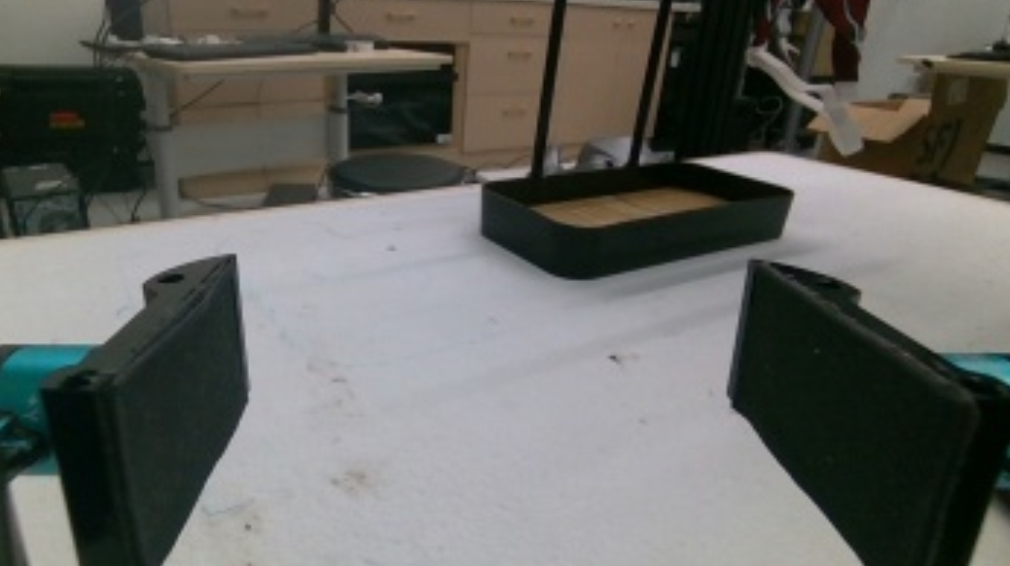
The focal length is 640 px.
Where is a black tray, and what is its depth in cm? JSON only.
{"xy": [710, 211], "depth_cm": 37.1}
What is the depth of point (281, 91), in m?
2.440
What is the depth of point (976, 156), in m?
1.968
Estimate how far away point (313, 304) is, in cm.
30.3
